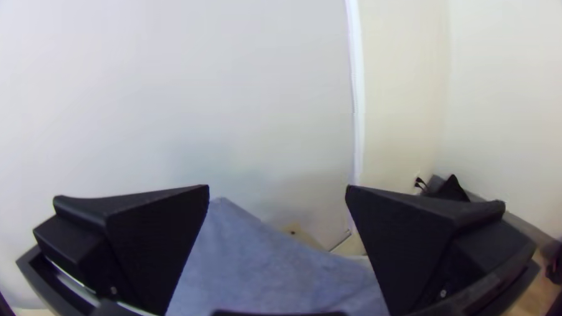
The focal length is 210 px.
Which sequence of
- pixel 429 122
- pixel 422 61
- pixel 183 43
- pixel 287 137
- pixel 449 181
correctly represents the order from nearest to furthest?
1. pixel 183 43
2. pixel 287 137
3. pixel 422 61
4. pixel 429 122
5. pixel 449 181

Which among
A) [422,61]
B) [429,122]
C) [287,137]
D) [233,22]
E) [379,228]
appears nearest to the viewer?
[379,228]

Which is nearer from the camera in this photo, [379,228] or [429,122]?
[379,228]

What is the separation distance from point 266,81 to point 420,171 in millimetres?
1043

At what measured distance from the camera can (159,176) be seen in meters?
0.31

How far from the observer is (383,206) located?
7.3 cm

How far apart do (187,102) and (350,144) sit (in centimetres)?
41.6

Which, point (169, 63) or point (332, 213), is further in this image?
point (332, 213)

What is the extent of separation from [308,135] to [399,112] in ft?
1.25

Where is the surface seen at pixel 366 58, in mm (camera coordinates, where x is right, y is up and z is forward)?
(202, 229, 434)

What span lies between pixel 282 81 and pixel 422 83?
0.65 meters

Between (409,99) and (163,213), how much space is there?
2.573 ft

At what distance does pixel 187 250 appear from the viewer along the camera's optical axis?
0.259ft

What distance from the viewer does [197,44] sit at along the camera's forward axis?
264mm

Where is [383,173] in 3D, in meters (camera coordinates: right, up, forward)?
(0.361, -0.063, 0.698)

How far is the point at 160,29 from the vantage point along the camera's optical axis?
22.4cm

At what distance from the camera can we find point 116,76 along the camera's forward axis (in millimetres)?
216

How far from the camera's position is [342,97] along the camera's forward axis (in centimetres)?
46.6

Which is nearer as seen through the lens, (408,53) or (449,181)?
(408,53)

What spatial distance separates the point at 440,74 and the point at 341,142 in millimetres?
778

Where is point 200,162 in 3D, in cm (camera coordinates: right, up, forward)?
(-13.6, -1.0, 34.4)

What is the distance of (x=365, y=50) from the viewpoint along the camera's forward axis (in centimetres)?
42.3

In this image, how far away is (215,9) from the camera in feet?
0.82
